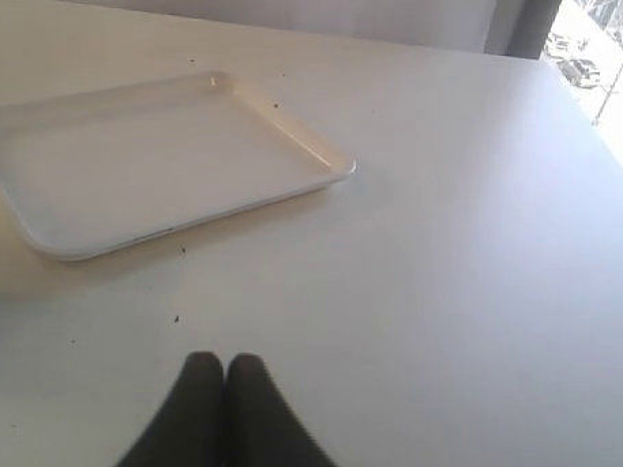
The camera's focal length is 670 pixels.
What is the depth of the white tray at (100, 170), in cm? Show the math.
True size ~ 23.3 cm
Opposite edges: (0, 189), (317, 137)
Size in pixels = sqrt((317 - 0)**2 + (189 - 137)**2) = 321 px
Distance from the camera = focal length * true size / size in pixels = 670 * 23.3 / 321 = 48.6 cm
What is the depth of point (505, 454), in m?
0.300
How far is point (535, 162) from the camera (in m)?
0.527
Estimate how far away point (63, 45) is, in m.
0.626
